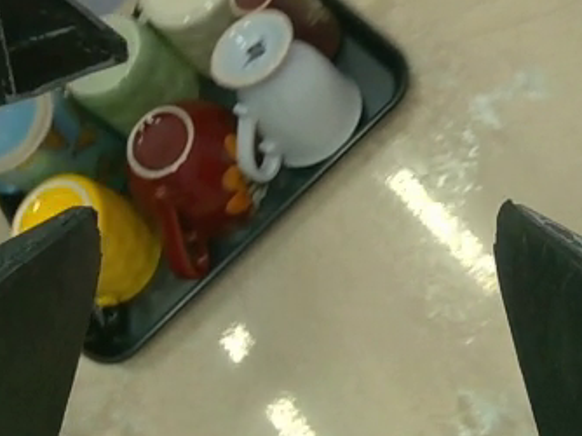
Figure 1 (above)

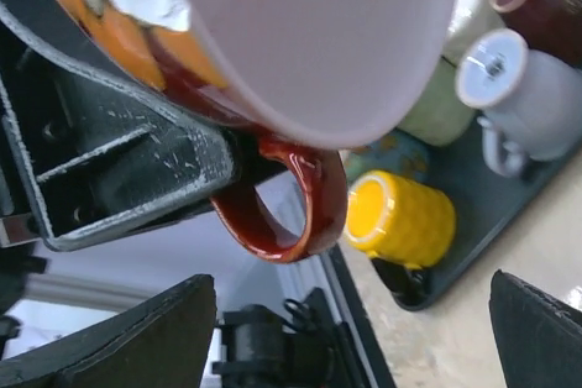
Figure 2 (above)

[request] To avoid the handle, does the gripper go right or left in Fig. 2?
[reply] left
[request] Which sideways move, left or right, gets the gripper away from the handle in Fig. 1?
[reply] right
